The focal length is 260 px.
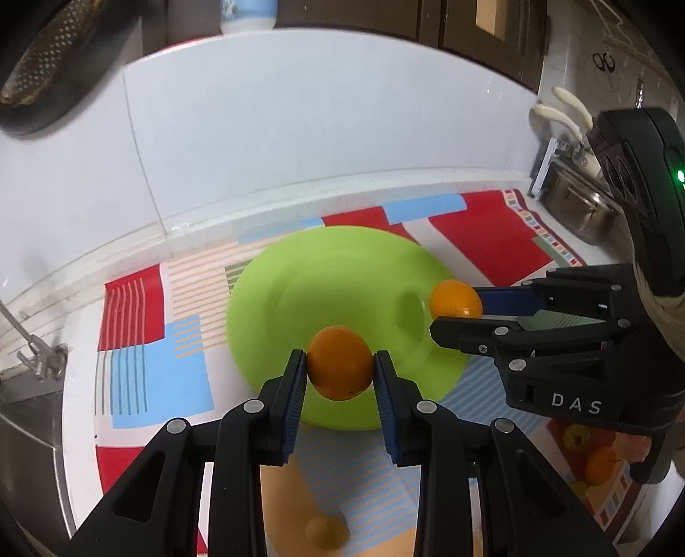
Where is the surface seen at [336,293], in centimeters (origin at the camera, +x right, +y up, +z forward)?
(-0.3, -0.3, 24.9)

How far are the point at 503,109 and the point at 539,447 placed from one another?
483mm

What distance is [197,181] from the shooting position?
0.233m

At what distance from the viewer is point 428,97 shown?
0.258 metres

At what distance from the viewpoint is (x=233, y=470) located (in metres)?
0.050

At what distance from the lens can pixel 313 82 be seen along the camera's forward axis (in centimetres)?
20.6

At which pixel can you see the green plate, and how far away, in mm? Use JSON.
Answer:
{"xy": [308, 279], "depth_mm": 258}

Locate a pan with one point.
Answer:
(56, 69)

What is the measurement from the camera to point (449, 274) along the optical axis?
25.2 cm

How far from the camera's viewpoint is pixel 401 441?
0.226 ft

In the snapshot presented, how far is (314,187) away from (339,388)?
258mm

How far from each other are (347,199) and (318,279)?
0.123 m

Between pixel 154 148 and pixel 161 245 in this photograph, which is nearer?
pixel 154 148

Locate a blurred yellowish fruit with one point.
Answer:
(325, 531)

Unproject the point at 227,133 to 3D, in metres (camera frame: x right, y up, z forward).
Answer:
(-0.112, 0.157, 0.211)

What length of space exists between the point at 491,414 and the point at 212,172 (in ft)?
1.149

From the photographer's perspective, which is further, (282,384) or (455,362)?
(455,362)

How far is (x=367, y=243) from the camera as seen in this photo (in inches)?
11.28

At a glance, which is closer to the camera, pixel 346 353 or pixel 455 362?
pixel 346 353

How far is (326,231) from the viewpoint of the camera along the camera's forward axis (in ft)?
0.959

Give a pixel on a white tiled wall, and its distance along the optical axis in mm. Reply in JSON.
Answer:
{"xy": [299, 128], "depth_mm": 240}
